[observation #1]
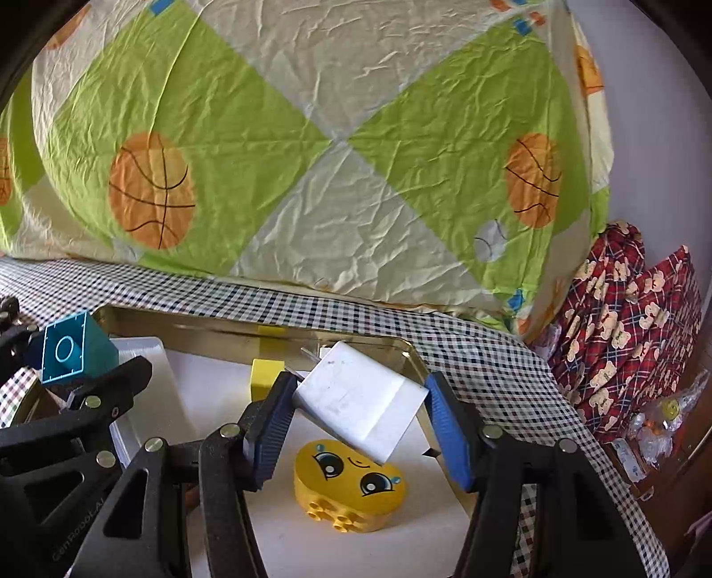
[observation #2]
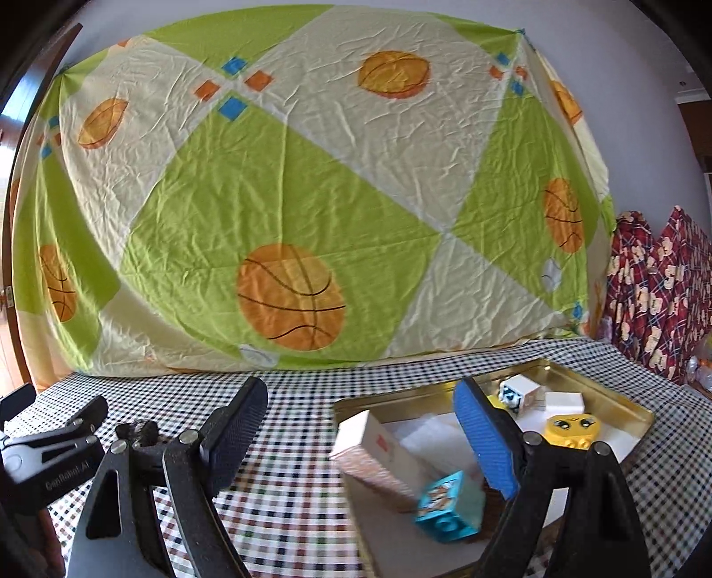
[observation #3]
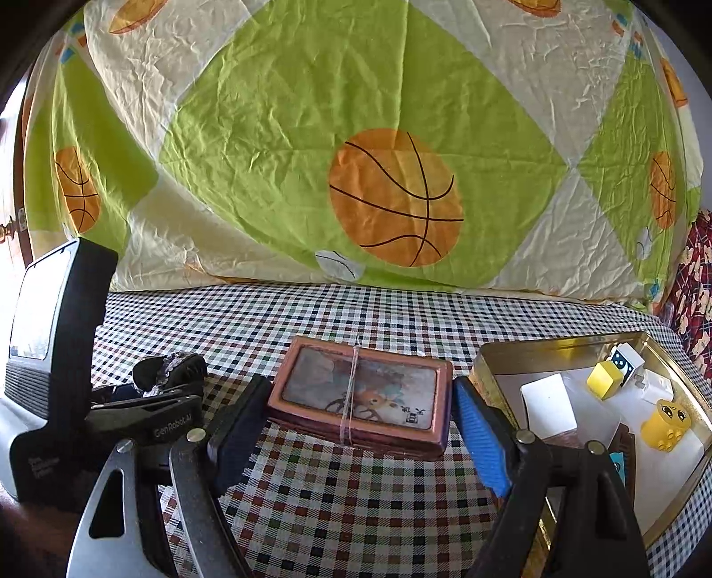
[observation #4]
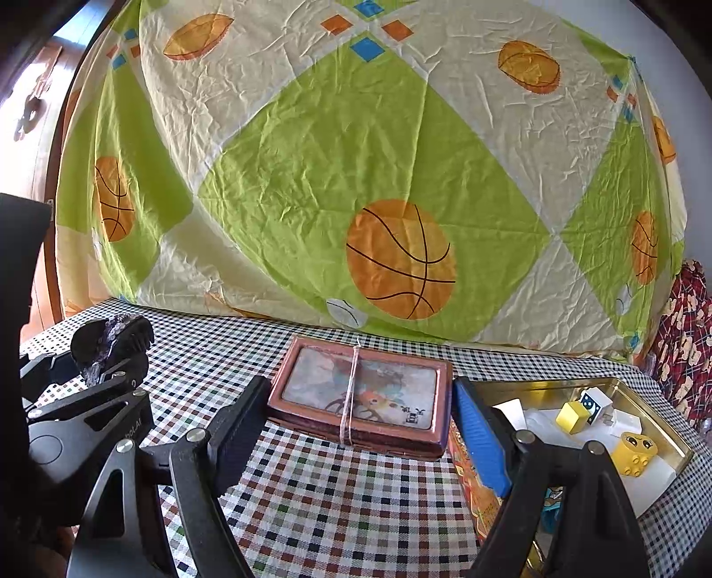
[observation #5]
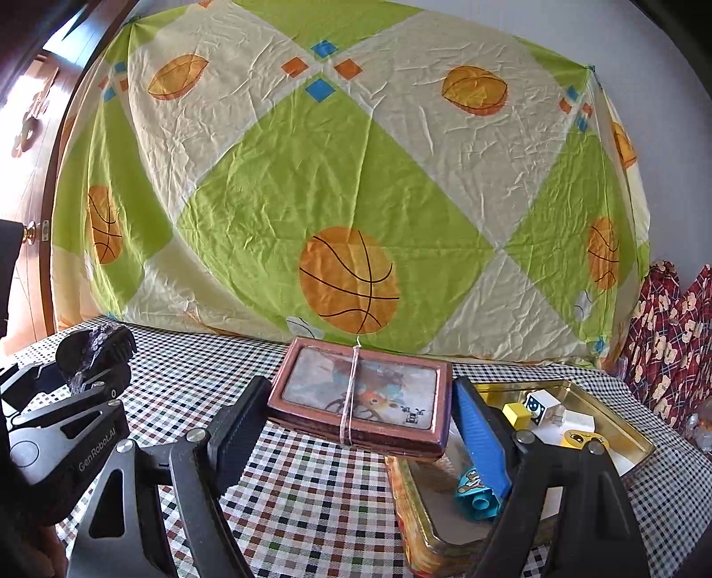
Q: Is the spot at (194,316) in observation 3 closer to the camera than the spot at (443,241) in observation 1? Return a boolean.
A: True
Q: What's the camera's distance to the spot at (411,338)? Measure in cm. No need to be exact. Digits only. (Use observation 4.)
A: 42
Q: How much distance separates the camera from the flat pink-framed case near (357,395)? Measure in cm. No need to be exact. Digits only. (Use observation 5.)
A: 10
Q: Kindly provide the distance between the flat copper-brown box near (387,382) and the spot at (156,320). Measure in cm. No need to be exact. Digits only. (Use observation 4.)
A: 43
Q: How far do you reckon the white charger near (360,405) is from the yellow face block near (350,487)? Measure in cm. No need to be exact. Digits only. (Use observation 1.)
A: 6
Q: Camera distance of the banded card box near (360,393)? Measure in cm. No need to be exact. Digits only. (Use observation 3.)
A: 10
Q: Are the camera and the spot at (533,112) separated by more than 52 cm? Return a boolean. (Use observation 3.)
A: False
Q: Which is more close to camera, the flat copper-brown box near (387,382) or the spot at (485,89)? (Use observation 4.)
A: flat copper-brown box near (387,382)
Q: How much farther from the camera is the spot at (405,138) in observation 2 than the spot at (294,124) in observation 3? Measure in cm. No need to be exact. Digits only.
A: 13
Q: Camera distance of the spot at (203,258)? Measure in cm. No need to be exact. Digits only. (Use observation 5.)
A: 40
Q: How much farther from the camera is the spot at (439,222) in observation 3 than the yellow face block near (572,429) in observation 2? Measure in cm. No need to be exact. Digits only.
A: 12
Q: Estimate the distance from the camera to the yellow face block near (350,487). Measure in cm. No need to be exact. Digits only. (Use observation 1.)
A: 12
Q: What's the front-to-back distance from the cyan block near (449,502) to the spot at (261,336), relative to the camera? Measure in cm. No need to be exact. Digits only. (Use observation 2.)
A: 26
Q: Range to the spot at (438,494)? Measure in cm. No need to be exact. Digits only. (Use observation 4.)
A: 17
